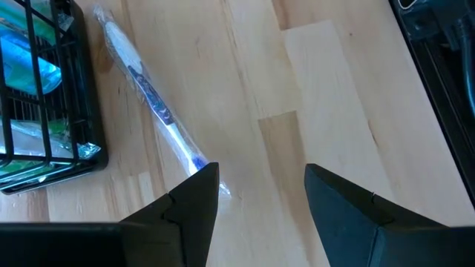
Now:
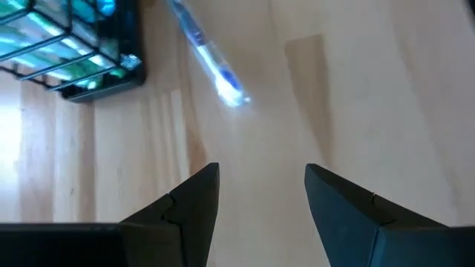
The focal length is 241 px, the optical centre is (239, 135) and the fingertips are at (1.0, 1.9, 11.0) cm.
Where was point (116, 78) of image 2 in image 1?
[72, 168]
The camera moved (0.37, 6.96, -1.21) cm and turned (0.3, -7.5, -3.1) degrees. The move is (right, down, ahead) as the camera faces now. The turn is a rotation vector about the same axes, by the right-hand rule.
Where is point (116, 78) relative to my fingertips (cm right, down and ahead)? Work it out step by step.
Same point in image 1: (72, 168)
Lens distortion: small
Corrected for the turn = (72, 168) rotated by (-0.3, 7.5, 3.1) degrees = (114, 159)
Shift in y = 159 - 78 = 81 px
Pixels from centre = 159 - 135 = 24 px
Depth = (focal length × move down - pixels from centre × move ahead) / shift = (241 × 6.96 - 24 × (-1.21)) / 81 = (1677.36 - (-29.04)) / 81 = 1706.4 / 81 = 21.1 cm
Right of the camera = (x - centre x) × depth / focal length = (116 - 239) × 21.1 / 241 = -10.8 cm
Down from the camera = (y - centre y) × depth / focal length = (78 - 135) × 21.1 / 241 = -5.0 cm
From the fingertips = (right, down, depth) - fingertips = (-10.8, -5.0, 21.1) - (1.0, 1.9, 11.0) = (-11.8, -6.9, 10.1) cm
Between the fingers? no
